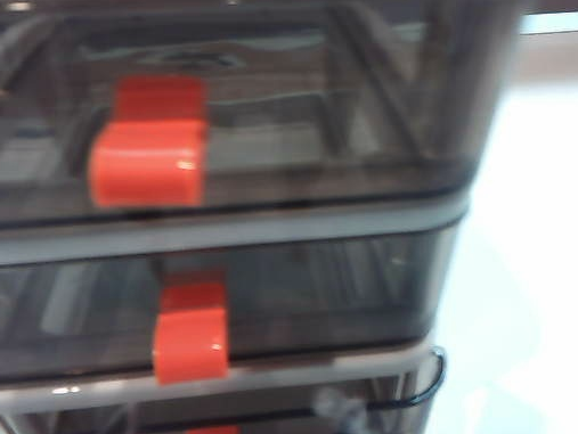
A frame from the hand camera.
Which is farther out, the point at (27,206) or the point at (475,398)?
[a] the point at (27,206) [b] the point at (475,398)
[b] the point at (475,398)
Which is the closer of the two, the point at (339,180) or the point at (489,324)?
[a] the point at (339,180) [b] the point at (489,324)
[a] the point at (339,180)
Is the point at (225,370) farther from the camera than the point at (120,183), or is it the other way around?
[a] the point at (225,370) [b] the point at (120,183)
[a] the point at (225,370)
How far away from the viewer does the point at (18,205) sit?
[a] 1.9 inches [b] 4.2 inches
[b] 4.2 inches
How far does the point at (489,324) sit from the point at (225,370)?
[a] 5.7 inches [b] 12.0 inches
[a] 5.7 inches
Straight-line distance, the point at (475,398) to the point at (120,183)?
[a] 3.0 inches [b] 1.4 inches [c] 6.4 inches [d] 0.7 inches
[c] 6.4 inches
